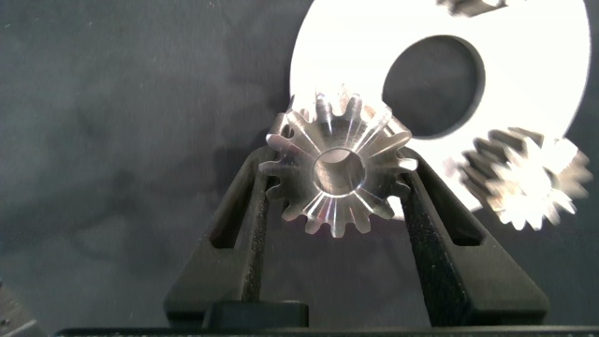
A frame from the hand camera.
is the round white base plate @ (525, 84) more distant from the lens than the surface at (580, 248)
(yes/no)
no

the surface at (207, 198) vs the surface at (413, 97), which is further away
surface at (207, 198)

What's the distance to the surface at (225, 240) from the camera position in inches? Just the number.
3.3

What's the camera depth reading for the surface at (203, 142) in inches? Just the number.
6.4

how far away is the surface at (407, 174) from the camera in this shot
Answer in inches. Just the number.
4.0

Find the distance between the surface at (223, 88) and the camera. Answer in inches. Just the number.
6.0

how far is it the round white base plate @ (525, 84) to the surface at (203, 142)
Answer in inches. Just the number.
6.4

